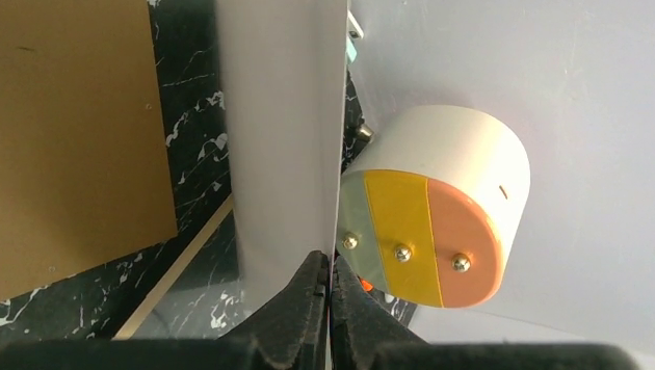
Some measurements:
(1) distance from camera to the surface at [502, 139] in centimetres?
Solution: 57.8cm
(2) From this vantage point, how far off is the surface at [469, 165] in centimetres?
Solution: 52.0cm
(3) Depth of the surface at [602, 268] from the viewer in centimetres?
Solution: 74.1cm
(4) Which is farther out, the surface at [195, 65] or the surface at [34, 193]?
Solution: The surface at [195, 65]
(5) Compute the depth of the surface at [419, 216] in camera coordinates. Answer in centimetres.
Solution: 53.0cm
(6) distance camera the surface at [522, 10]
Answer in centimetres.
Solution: 51.7cm
